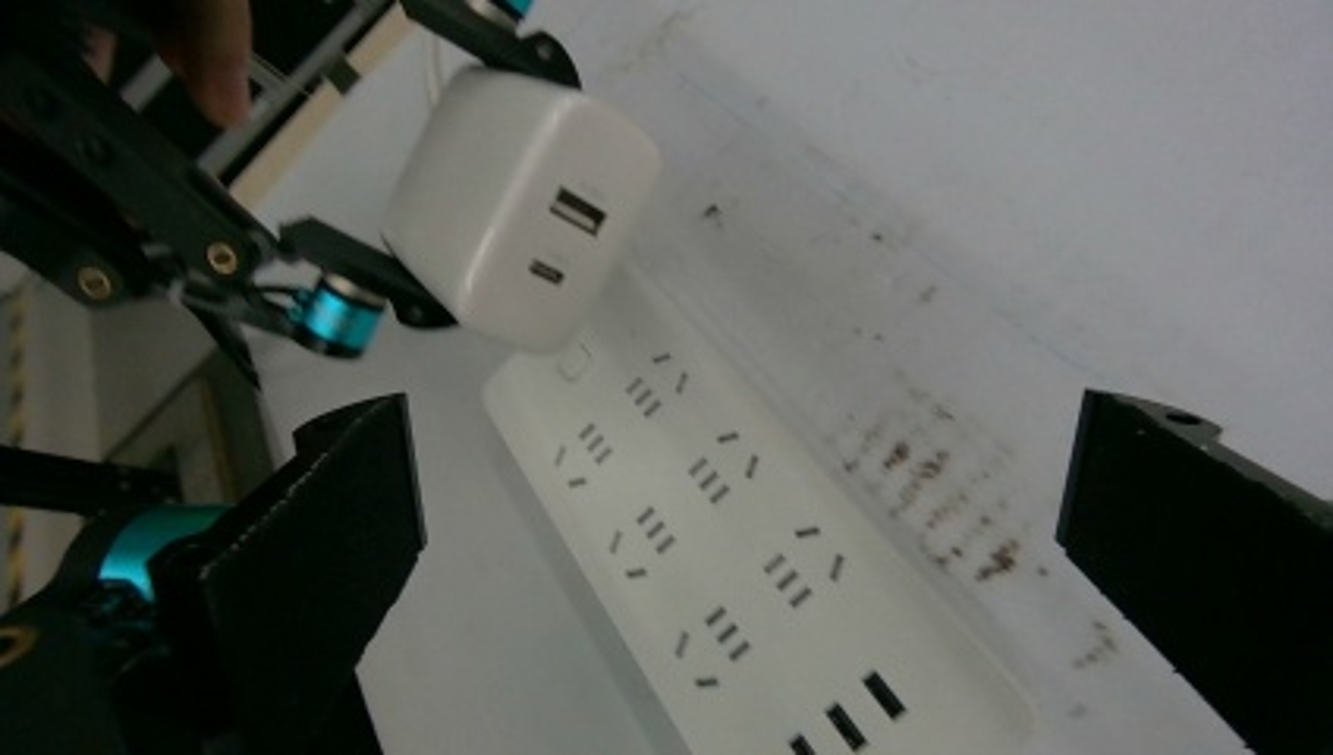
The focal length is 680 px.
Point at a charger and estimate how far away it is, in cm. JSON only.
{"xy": [520, 206], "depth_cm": 12.1}
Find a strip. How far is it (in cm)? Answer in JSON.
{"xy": [740, 580], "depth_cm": 21.5}
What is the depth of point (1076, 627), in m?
0.20
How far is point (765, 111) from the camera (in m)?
0.31
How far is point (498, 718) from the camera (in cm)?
27.0
